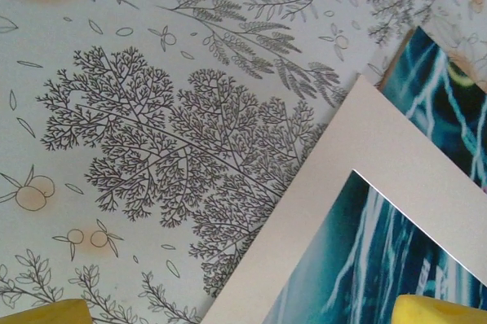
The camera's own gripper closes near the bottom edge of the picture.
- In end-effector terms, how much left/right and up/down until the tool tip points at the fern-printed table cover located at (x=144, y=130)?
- 4.2 cm left and 3.6 cm up
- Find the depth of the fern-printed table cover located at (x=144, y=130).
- 14.1 cm
